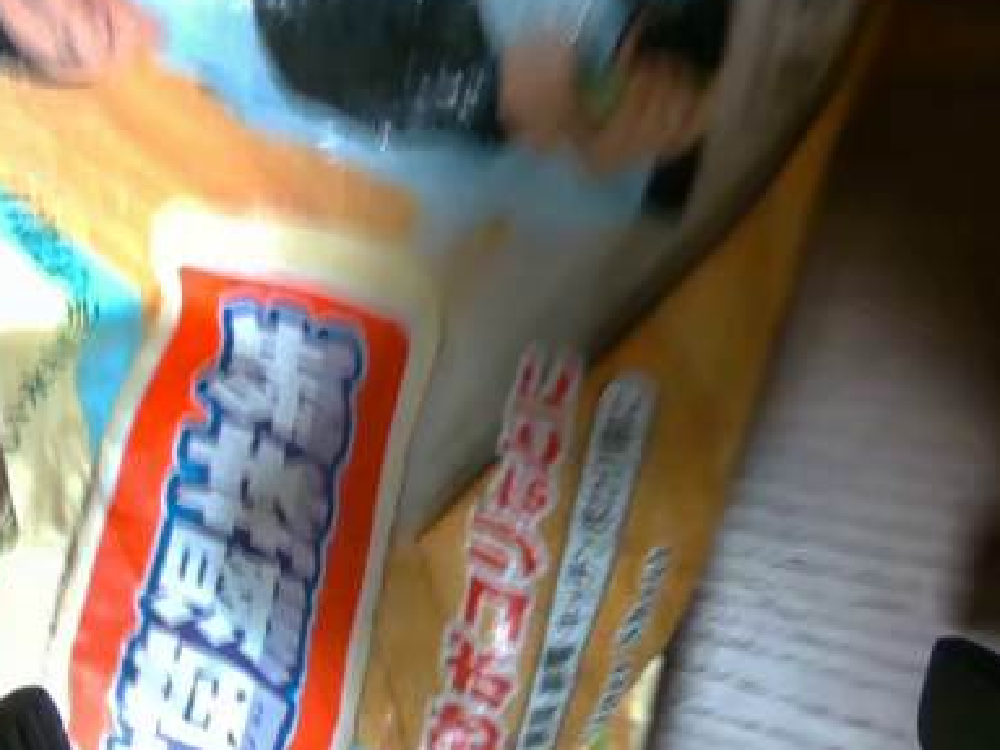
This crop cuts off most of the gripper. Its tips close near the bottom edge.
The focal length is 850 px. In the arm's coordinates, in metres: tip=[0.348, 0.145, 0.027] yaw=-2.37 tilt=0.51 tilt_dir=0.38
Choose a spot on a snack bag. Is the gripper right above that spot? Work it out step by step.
Snack bag: pixel (313, 188)
Going straight down, the gripper lands at: (464, 739)
Offset right in the picture ≈ -0.013 m
Offset up in the picture ≈ 0.060 m
Picture right, in the arm's axes = (cos(yaw), sin(yaw)) = (cos(-2.37), sin(-2.37)) = (-0.717, -0.697)
Picture up, in the arm's axes = (-sin(yaw), cos(yaw)) = (0.697, -0.717)
Move = offset right * picture right + offset up * picture up = -0.013 * (-0.717, -0.697) + 0.060 * (0.697, -0.717) = (0.051, -0.034) m
Goal = tip + move = (0.348, 0.145) + (0.051, -0.034) = (0.399, 0.111) m
Distance to move = sqrt(0.051^2 + (-0.034)^2) = 0.061 m
Lined up (within 0.02 m)? 0.061 >= 0.02, so no
